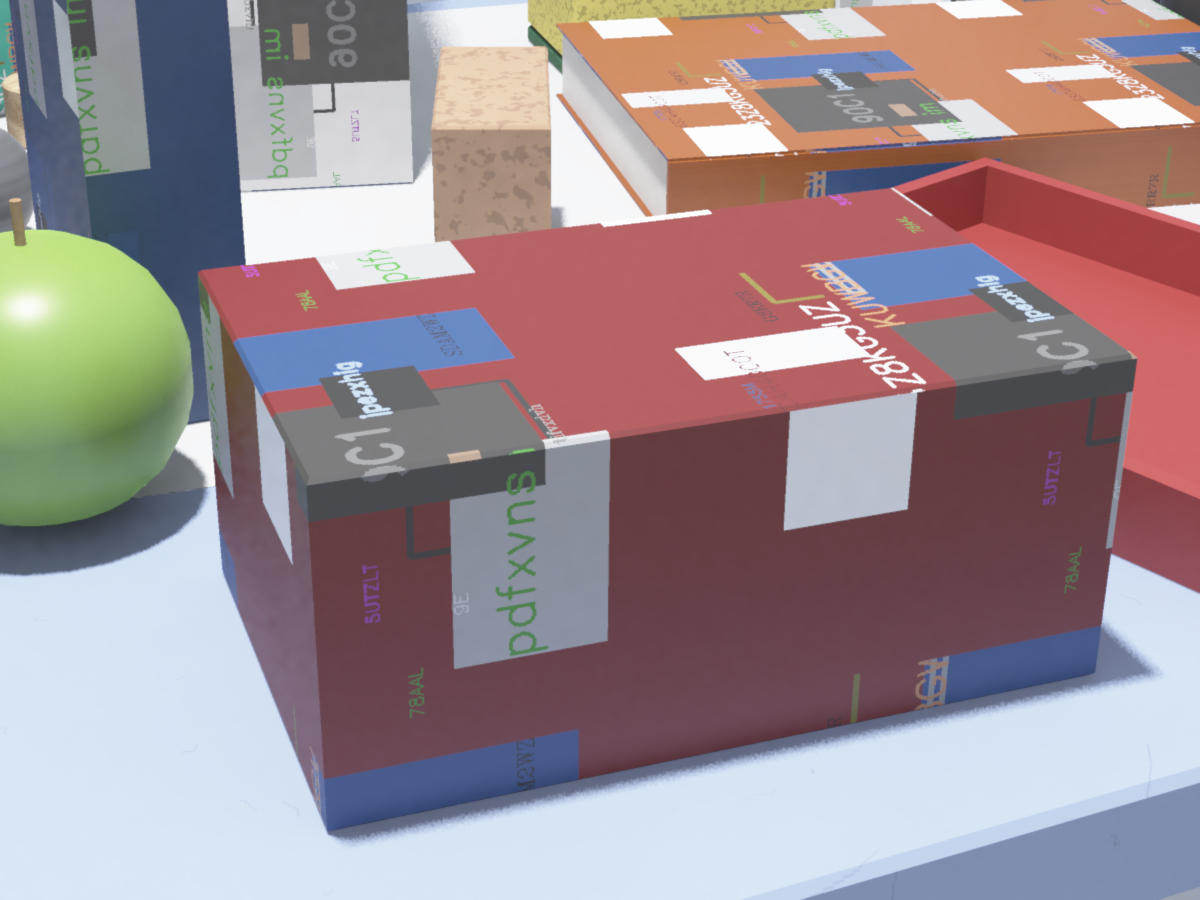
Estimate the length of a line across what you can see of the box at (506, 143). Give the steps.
Real size ≈ 3.1 cm
Edge pixels: (432, 145), (550, 142)
Apparent size = sqrt((550 - 432)^2 + (145 - 142)^2) = 118 px
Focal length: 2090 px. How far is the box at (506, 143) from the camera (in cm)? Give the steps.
Distance = focal length * real size / apparent size = 2090 * 3.1 / 118 = 54.9 cm
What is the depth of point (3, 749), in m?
0.40
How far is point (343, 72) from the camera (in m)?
0.66
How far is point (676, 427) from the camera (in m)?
0.36
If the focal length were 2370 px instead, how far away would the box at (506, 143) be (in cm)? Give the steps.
Distance = focal length * real size / apparent size = 2370 * 3.1 / 118 = 62.3 cm
